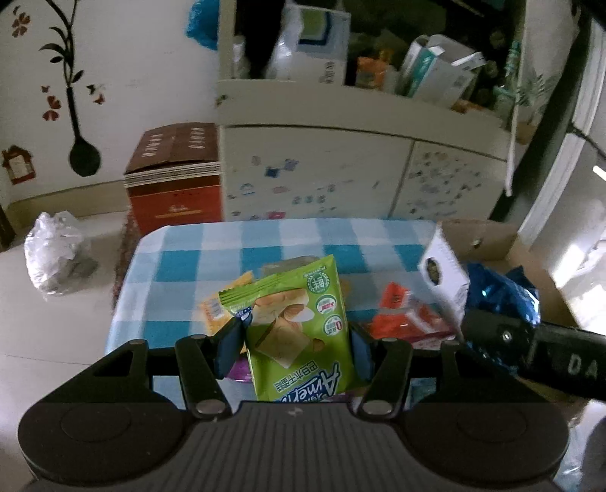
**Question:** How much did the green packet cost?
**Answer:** The photo can't show its price.

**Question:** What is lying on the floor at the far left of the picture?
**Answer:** It is a crumpled white plastic bag.

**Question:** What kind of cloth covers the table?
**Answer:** A blue and white checked tablecloth.

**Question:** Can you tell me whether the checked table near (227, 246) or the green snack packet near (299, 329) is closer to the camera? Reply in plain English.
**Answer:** The checked table near (227, 246) and the green snack packet near (299, 329) differ in depth, and the closer of them is the green snack packet.

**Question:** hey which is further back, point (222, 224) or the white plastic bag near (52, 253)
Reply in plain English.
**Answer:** Between point (222, 224) and the white plastic bag near (52, 253), the one lying at greater depth is the white plastic bag near (52, 253).

